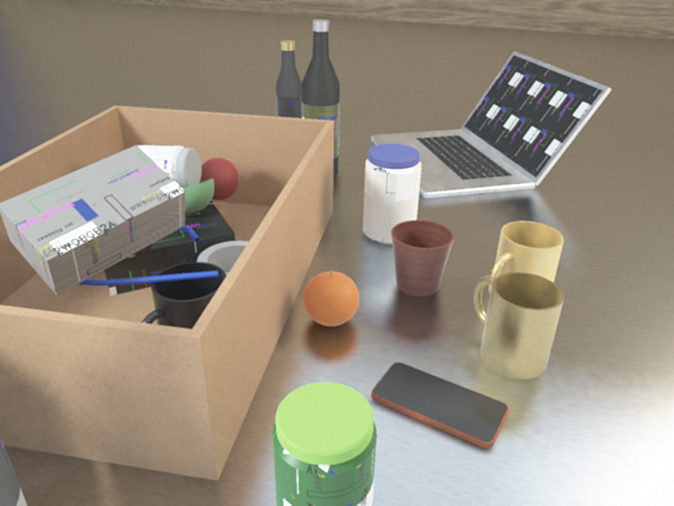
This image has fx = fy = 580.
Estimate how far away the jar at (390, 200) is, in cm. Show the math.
Physical size ≈ 16.2 cm
Edge pixels: (387, 243), (395, 143)
Apparent size = sqrt((395 - 387)^2 + (243 - 143)^2) = 100 px
Depth = focal length * physical size / apparent size = 580 * 16.2 / 100 = 94.0 cm
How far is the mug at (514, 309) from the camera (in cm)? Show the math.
Physical size ≈ 12.4 cm
Edge pixels: (499, 373), (524, 272)
Apparent size = sqrt((524 - 499)^2 + (373 - 272)^2) = 104 px
Depth = focal length * physical size / apparent size = 580 * 12.4 / 104 = 69.2 cm
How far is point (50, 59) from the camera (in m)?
2.151
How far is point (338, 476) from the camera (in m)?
0.454
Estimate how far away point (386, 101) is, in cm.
171.8
